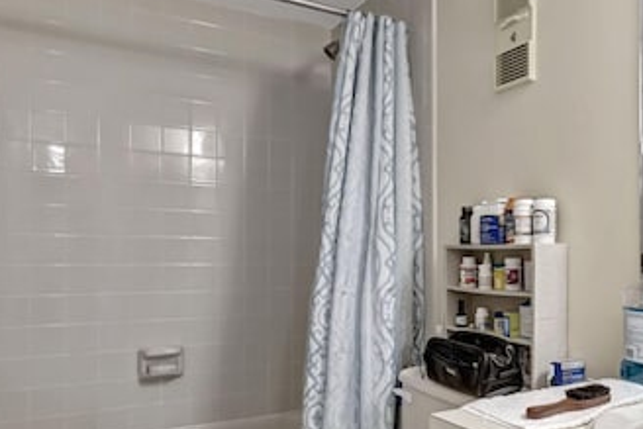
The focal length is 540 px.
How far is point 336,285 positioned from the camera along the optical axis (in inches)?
70.1

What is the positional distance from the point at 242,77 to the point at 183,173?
0.50m

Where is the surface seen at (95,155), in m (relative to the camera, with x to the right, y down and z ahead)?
(-0.86, -0.22, 2.25)

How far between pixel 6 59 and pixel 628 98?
2094 mm

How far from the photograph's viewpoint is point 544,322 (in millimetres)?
1282

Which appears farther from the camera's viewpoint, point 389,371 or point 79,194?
point 79,194

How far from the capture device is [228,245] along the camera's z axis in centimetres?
244

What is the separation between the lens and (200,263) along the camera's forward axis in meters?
2.38

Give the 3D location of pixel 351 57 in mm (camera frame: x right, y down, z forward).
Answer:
(117, -530, 1907)

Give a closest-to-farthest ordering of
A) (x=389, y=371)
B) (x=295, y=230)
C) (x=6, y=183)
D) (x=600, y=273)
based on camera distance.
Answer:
(x=600, y=273)
(x=389, y=371)
(x=6, y=183)
(x=295, y=230)

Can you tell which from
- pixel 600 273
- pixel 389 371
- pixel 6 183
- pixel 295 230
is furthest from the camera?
pixel 295 230

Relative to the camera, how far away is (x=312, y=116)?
8.58ft

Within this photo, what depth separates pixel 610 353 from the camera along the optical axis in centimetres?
118

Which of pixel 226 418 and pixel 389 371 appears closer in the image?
pixel 389 371

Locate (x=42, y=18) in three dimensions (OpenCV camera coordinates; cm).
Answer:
(-102, -72, 223)

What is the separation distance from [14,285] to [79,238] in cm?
27

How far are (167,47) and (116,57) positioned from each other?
0.20 meters

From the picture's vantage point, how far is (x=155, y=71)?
2359 millimetres

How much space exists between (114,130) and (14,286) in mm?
696

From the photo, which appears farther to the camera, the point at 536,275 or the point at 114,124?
the point at 114,124

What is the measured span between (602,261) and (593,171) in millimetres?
222

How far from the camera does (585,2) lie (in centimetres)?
131

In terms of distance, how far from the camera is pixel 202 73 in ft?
7.97
